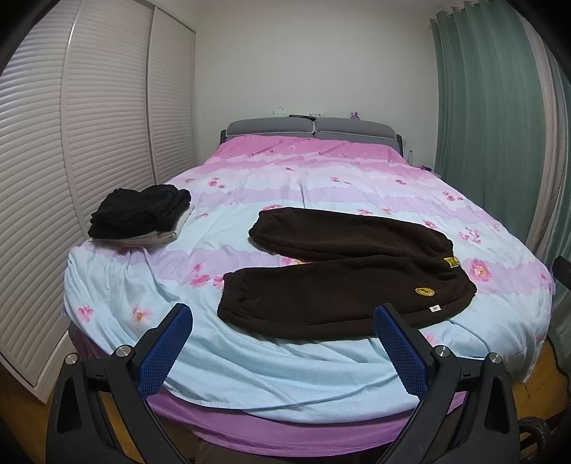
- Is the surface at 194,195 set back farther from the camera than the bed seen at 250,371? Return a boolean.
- true
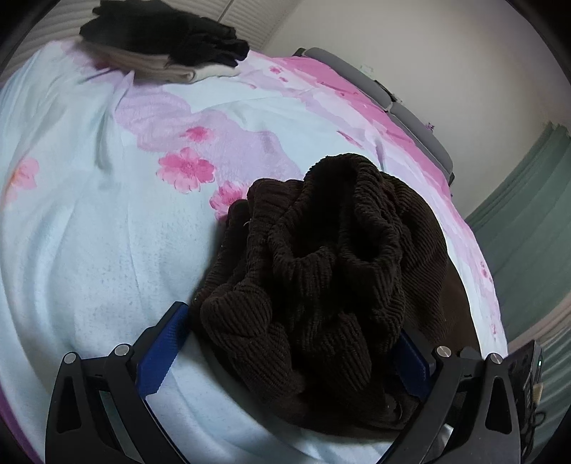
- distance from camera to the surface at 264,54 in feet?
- 5.6 ft
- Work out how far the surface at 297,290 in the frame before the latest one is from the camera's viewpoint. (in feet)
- 1.3 ft
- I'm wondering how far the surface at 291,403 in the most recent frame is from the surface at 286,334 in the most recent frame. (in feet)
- 0.1 ft
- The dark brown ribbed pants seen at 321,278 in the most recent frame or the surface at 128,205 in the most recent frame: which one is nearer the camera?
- the dark brown ribbed pants seen at 321,278 in the most recent frame
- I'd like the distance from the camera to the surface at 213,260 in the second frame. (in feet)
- 0.4 ft
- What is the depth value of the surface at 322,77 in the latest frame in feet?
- 3.7 ft
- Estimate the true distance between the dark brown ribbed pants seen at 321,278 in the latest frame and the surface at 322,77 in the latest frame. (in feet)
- 5.0 ft
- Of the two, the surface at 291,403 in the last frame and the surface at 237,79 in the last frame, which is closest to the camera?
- the surface at 291,403 in the last frame
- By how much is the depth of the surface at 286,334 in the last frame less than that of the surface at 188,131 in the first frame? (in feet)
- 6.8 ft
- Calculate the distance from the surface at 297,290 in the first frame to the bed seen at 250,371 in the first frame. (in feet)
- 0.6 ft
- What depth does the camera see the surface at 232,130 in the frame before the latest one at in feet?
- 6.8 ft
